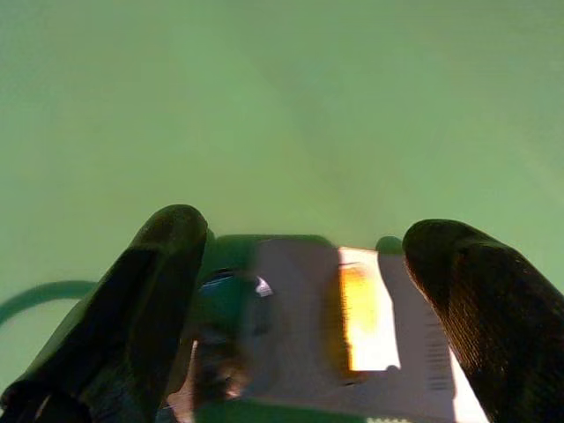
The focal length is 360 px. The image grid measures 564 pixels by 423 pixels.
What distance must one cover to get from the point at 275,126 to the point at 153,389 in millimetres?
101

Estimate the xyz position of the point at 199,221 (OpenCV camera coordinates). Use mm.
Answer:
(-23, 4, 99)

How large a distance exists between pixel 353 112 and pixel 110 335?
120mm

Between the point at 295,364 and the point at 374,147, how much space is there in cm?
8.4

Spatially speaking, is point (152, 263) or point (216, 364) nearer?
point (152, 263)

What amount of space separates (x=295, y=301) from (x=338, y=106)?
82 millimetres

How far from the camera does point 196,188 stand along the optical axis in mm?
127

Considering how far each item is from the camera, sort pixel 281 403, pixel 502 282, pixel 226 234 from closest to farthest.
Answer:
pixel 502 282
pixel 281 403
pixel 226 234

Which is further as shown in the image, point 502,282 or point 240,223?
point 240,223

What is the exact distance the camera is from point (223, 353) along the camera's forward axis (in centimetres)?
10.1

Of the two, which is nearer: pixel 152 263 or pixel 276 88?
pixel 152 263

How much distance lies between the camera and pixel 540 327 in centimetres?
5.8

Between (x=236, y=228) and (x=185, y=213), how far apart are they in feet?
0.092

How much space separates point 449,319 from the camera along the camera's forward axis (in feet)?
0.267

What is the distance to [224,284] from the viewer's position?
0.366ft

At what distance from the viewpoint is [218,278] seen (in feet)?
0.368

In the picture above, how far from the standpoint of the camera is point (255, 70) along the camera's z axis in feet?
0.499

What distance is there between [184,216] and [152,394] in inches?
1.66

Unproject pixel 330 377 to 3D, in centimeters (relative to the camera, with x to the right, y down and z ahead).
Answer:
(1.4, 4.8, 10.0)

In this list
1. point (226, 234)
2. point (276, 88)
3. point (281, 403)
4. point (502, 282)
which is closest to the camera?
point (502, 282)

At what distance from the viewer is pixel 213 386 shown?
0.098 m

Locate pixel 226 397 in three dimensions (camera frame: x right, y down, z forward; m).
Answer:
(-0.015, 0.051, 0.097)

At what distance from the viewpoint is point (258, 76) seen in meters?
0.151
